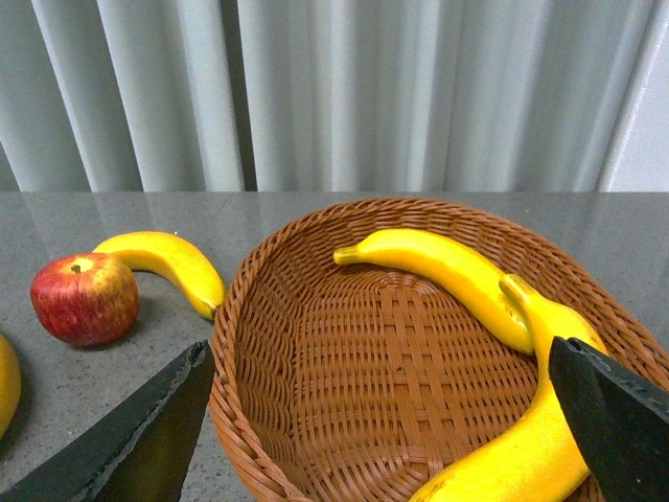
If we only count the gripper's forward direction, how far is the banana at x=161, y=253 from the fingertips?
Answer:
26.8 centimetres
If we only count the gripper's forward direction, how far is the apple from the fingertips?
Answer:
17.5 centimetres
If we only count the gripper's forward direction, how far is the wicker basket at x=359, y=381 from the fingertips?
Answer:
12.7 centimetres
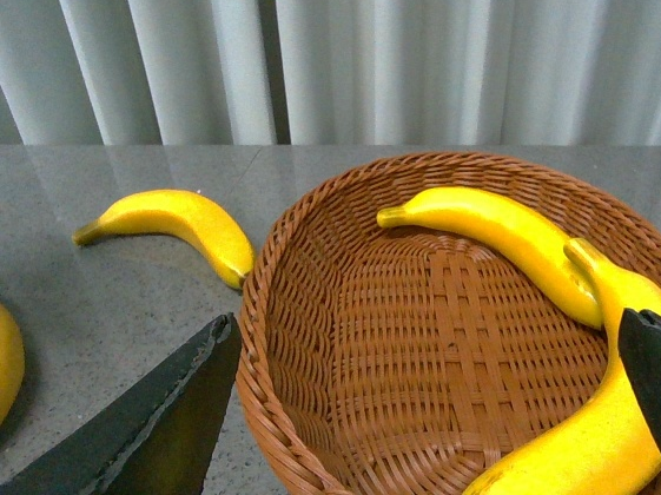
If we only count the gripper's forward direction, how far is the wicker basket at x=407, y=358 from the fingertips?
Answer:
12.7 centimetres
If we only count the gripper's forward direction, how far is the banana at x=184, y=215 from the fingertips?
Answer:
26.7 centimetres
